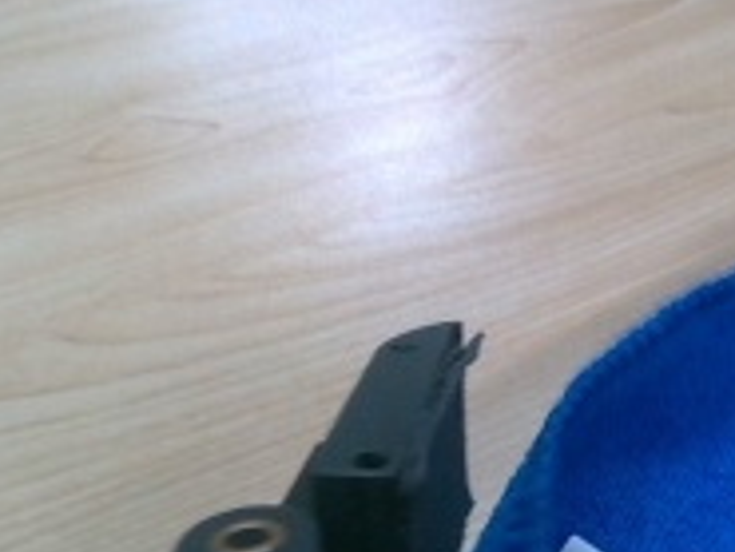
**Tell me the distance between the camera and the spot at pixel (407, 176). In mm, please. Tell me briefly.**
221 mm.

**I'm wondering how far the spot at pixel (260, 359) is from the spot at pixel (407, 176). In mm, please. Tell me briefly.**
About 67 mm, straight-line.

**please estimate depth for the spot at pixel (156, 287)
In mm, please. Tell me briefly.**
Roughly 192 mm.

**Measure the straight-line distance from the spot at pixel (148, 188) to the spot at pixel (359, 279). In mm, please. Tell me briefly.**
~56 mm

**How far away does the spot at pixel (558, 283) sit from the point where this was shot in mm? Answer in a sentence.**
The camera is 195 mm from the spot at pixel (558, 283).

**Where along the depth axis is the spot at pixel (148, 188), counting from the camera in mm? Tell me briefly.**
About 215 mm from the camera.

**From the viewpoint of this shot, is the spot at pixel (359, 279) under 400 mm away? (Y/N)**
Y

